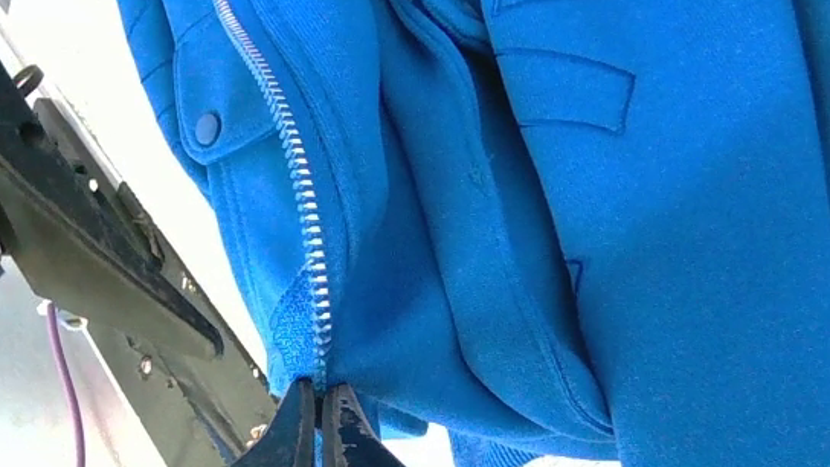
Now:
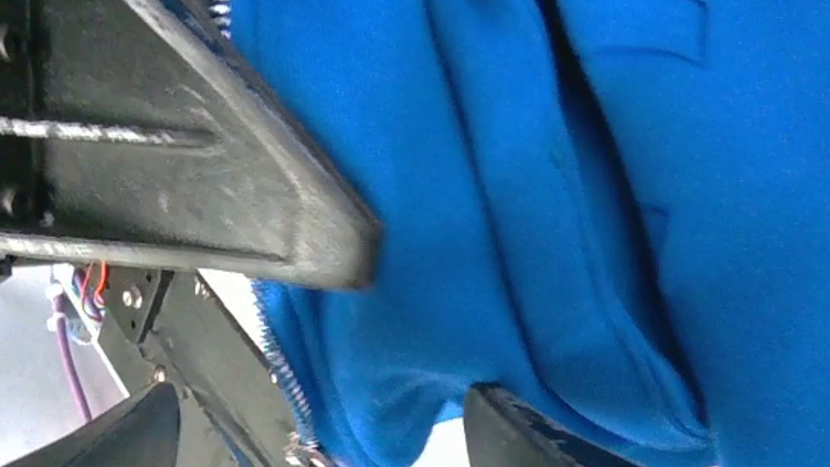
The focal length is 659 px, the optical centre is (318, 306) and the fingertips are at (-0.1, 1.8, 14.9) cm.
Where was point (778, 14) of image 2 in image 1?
[697, 84]
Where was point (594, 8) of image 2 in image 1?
[531, 85]
